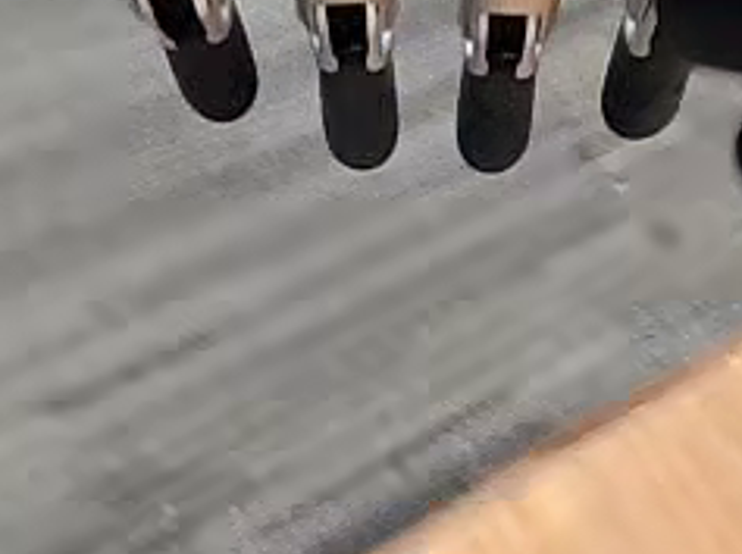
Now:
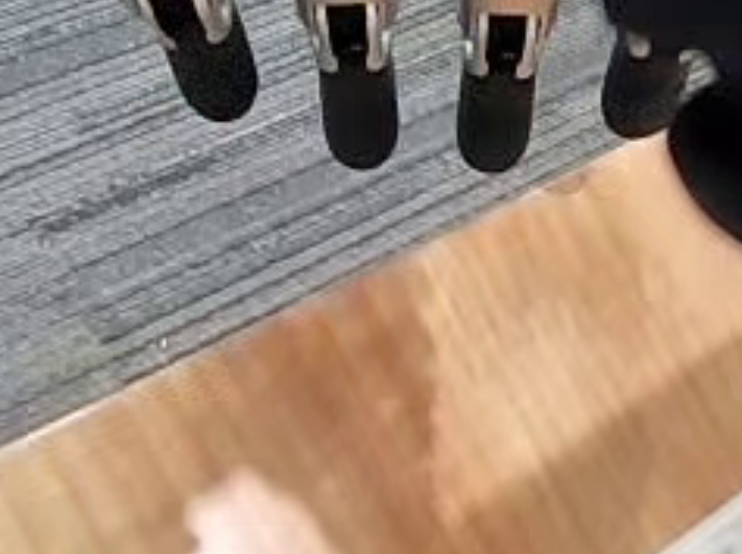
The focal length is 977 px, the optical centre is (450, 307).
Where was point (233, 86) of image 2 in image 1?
on the gripper
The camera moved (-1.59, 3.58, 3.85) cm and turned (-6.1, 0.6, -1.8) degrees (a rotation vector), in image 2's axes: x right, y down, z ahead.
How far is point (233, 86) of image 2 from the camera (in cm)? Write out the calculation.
Same point in image 1: it moves with the camera, so can't triangulate
Depth ≈ 19.3 cm
